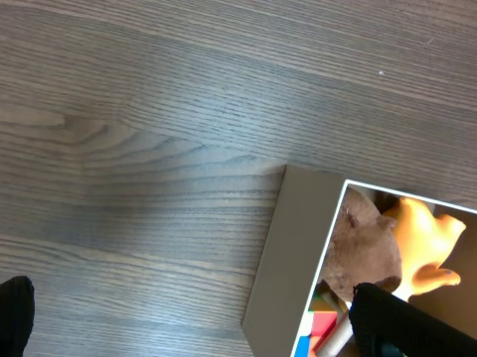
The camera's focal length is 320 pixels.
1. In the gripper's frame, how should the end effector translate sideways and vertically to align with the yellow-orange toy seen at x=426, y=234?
right: 211 mm; down: 101 mm
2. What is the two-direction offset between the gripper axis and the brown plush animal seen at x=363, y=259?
right: 125 mm; down: 86 mm
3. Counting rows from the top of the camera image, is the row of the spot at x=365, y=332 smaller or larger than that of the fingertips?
larger
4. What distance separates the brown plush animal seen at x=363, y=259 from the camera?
238 mm
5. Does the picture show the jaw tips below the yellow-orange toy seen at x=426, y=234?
yes
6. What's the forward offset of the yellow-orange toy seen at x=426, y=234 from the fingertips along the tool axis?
170 mm
